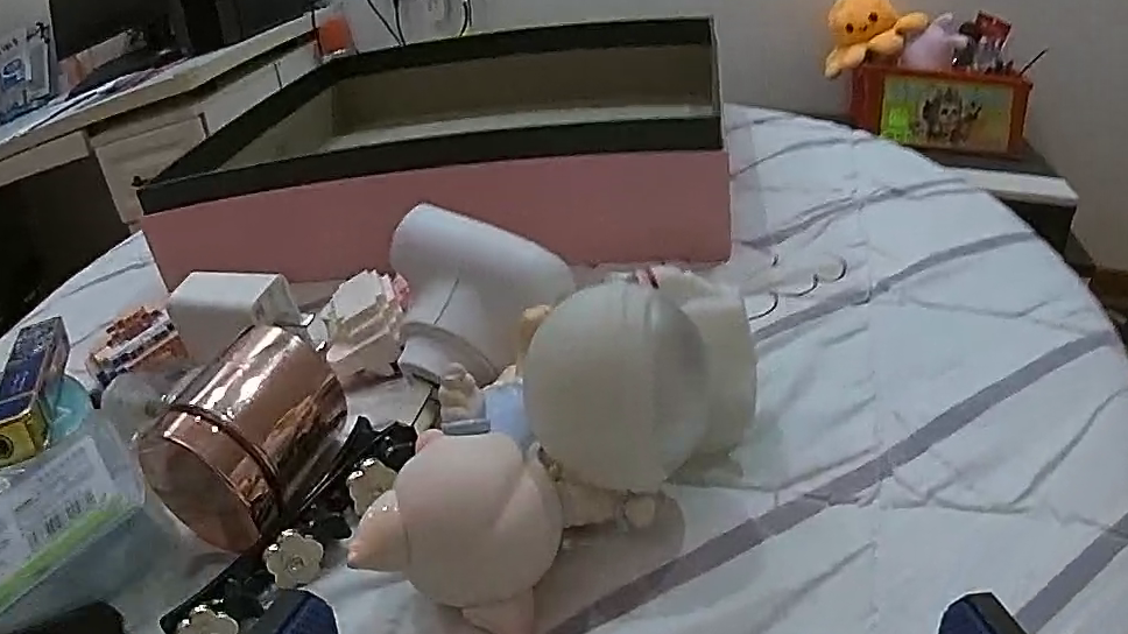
Question: If you tore the picture into two strips with a vertical tear separating the figurine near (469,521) from the copper-coloured cup, which strip would the copper-coloured cup be on, the right or left strip?
Answer: Left

Question: If the left half of the photo were blacked out, could you still see the copper-coloured cup?
Answer: No

